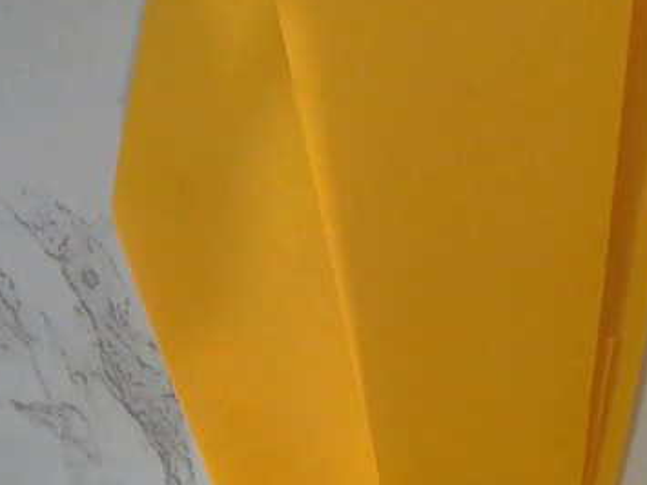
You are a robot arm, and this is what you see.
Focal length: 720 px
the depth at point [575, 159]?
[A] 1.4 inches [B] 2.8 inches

[B] 2.8 inches

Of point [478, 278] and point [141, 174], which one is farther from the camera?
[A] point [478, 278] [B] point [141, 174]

[B] point [141, 174]

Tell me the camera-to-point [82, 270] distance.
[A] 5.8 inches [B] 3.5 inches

[A] 5.8 inches

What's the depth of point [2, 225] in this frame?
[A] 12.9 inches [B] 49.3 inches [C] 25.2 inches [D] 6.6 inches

[D] 6.6 inches

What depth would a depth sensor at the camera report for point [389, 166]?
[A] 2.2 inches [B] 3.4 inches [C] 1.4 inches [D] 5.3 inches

[B] 3.4 inches

